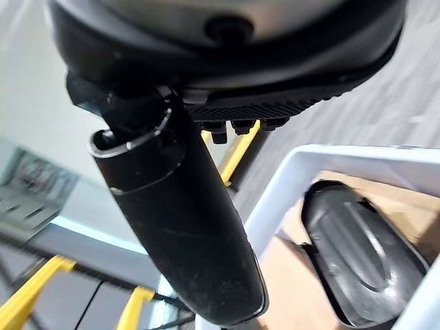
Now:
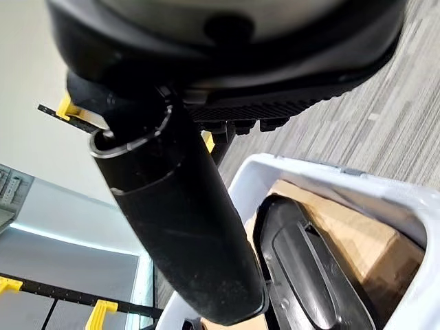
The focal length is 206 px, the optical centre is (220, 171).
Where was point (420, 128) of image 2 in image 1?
out of view
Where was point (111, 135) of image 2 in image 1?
on the gripper
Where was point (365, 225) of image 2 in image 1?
[414, 201]
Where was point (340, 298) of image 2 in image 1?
[392, 261]
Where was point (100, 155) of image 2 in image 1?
on the gripper
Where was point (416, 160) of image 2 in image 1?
out of view
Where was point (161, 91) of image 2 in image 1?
on the gripper
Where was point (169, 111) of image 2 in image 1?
on the gripper
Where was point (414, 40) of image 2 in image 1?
out of view
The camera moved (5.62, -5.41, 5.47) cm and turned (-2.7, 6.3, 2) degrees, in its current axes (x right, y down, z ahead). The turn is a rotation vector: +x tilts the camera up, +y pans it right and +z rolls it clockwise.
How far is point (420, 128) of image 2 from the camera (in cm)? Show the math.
Same point in image 1: out of view, so can't triangulate
Depth by eye ~ 64.5 cm
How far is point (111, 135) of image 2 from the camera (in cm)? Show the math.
Same point in image 1: it moves with the camera, so can't triangulate
Depth by eye ~ 5.8 cm
